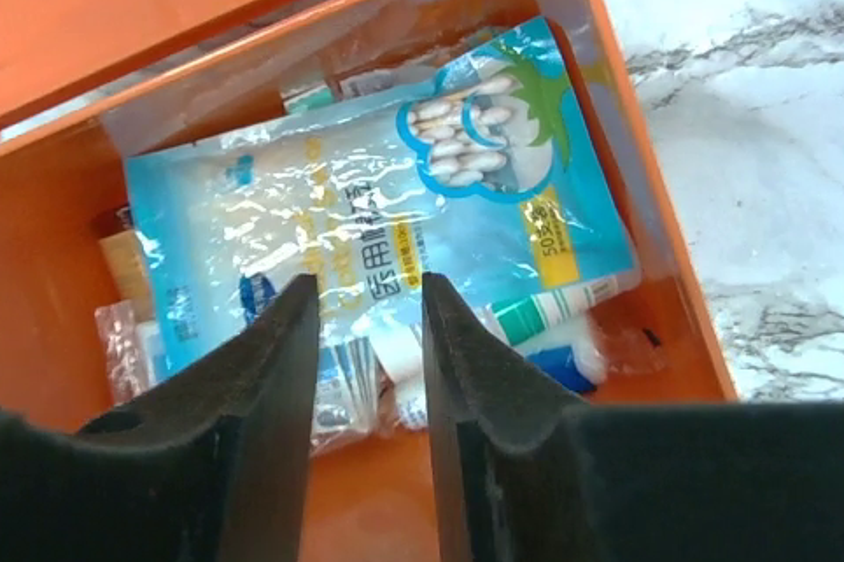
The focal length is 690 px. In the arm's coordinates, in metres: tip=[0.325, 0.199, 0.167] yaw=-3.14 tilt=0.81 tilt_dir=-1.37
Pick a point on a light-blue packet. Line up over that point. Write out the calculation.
Light-blue packet: at (461, 175)
Going straight down, the gripper lands at: (433, 232)
Gap right in the picture ≈ 0.009 m
Gap up in the picture ≈ 0.019 m
Picture right, in the arm's axes = (cos(yaw), sin(yaw)) = (cos(-3.14), sin(-3.14)) = (-1.000, -0.002)
Picture up, in the arm's axes = (-sin(yaw), cos(yaw)) = (0.002, -1.000)
Move = gap right × picture right + gap up × picture up = 0.009 × (-1.000, -0.002) + 0.019 × (0.002, -1.000) = (-0.009, -0.019) m
Goal = tip + move = (0.325, 0.199) + (-0.009, -0.019) = (0.316, 0.180) m
Distance to move = √((-0.009)² + (-0.019)²) = 0.021 m
Lined up before moving (within 0.02 m)? 0.021 ≥ 0.02, so no
